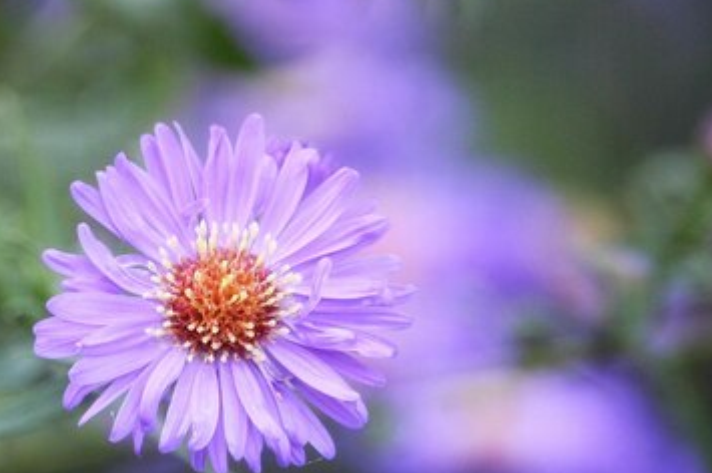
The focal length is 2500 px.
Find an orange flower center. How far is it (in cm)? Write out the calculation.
Pixel: (221, 303)
Edges: (161, 303), (281, 303)
Size in pixels = 281 - 161 = 120 px
Physical size ~ 1.1 cm
Distance from the camera = focal length * physical size / size in pixels = 2500 * 1.1 / 120 = 22.9 cm
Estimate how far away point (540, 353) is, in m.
0.301
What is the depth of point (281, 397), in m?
0.210
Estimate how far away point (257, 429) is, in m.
0.205
